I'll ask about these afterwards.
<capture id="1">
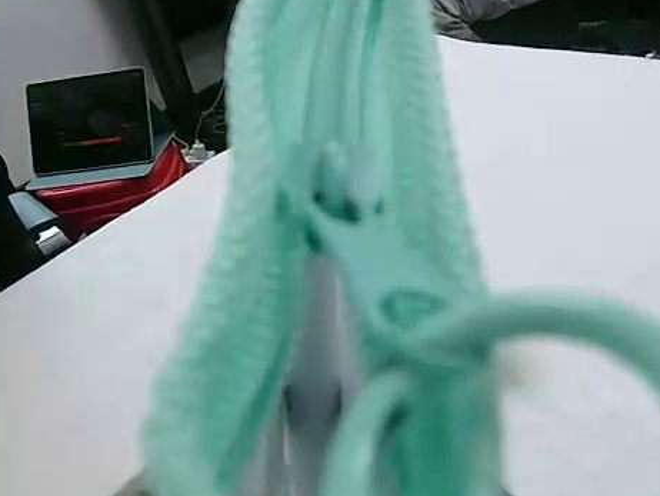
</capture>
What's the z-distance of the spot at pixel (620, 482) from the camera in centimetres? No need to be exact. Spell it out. Twenty-four centimetres.
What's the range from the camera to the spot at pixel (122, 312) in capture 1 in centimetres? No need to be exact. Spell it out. Thirty-six centimetres.
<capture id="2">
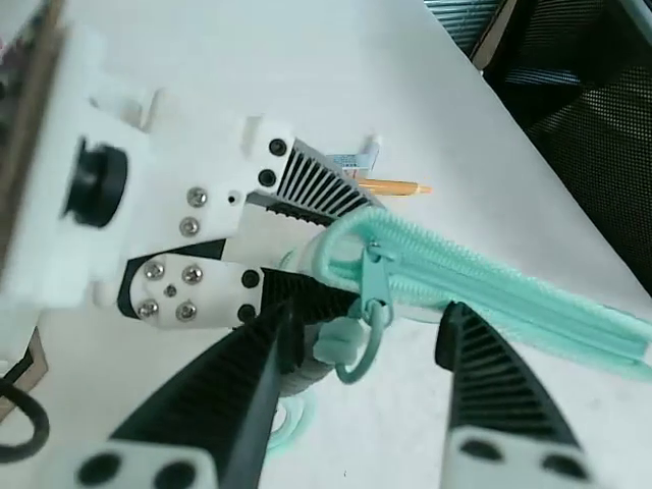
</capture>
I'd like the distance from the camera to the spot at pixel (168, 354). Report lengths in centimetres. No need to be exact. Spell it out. Twenty-nine centimetres.
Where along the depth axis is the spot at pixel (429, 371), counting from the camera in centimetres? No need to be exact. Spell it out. Thirty-four centimetres.
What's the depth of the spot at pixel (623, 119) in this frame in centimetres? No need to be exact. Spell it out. Forty-three centimetres.
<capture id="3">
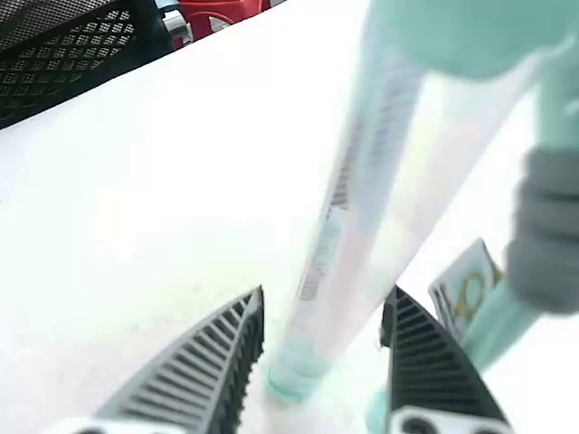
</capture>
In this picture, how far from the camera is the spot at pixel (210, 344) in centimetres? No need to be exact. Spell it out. Ten centimetres.
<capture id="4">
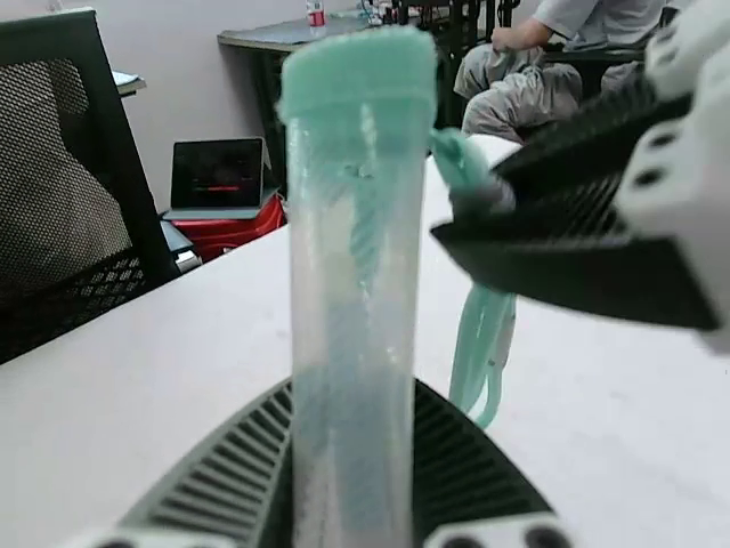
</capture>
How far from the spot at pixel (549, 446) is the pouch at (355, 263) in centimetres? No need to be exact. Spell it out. Twenty-two centimetres.
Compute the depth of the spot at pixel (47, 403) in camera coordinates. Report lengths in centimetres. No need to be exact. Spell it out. Thirty-six centimetres.
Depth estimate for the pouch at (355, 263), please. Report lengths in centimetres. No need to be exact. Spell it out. Twelve centimetres.
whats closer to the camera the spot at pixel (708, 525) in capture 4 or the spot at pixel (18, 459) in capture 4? The spot at pixel (708, 525) in capture 4.
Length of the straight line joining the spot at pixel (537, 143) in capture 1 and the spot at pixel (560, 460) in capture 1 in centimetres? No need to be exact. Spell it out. Twenty-three centimetres.
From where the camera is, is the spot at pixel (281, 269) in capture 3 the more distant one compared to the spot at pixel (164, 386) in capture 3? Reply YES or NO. YES.
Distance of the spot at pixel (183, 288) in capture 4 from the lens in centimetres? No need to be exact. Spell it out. Forty-five centimetres.
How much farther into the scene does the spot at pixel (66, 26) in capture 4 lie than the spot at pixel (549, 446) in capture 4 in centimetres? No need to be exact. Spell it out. Twenty-three centimetres.
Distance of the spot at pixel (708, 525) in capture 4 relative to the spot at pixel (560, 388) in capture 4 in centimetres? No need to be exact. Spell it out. Ten centimetres.
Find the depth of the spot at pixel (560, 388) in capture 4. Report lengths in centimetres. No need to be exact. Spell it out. Thirty-one centimetres.
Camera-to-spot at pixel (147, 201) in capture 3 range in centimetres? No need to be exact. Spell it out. Thirty centimetres.
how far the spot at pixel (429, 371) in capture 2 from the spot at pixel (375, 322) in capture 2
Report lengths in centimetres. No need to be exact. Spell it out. Twenty-two centimetres.
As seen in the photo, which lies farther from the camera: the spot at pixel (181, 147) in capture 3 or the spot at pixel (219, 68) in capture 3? The spot at pixel (219, 68) in capture 3.
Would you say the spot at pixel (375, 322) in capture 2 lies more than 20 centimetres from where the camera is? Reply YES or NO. NO.
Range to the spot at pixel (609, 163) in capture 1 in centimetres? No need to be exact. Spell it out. Thirty-eight centimetres.
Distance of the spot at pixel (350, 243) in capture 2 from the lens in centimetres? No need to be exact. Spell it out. Fifteen centimetres.
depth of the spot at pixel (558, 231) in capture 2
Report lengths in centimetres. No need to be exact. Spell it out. Forty-four centimetres.
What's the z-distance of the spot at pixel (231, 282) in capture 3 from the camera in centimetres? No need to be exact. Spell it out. Twenty-five centimetres.
